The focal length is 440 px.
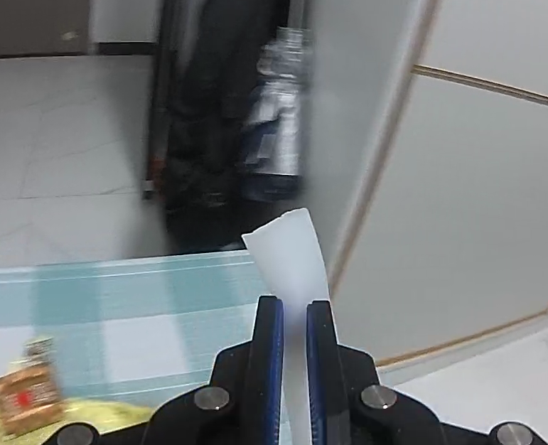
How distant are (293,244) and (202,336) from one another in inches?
12.63

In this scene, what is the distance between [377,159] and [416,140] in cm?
5.1

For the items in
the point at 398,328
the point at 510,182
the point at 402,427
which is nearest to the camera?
the point at 402,427

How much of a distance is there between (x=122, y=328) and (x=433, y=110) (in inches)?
15.56

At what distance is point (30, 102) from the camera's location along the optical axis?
1661 millimetres

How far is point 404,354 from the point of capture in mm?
819

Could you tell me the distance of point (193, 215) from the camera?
2.070 ft

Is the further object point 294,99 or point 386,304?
point 386,304

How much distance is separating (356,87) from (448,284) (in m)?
0.41

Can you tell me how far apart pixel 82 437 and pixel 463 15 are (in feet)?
1.50

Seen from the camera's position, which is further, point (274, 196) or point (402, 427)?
point (274, 196)

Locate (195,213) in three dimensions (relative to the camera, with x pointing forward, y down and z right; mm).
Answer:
(625, -12, -113)

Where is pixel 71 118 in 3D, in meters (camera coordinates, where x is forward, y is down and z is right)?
(1.606, -0.413, -0.823)

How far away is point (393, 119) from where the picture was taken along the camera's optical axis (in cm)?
43.5

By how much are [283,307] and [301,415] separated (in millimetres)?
40

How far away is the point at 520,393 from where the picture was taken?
0.93 metres

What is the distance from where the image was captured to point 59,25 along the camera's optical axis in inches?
81.92

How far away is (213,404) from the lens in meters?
0.08

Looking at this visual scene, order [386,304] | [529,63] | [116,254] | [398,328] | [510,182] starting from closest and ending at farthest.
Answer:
1. [529,63]
2. [510,182]
3. [386,304]
4. [398,328]
5. [116,254]

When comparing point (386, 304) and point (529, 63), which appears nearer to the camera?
point (529, 63)

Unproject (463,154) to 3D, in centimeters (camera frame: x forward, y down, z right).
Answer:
(50.5, -8.3, 23.5)

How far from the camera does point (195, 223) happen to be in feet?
2.10

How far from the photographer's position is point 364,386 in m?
0.09
